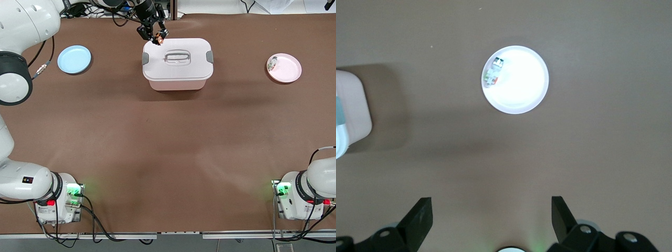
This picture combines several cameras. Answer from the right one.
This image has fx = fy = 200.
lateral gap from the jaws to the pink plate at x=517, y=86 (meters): 0.049 to the right
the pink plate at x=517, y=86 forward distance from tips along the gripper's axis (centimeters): 42.9
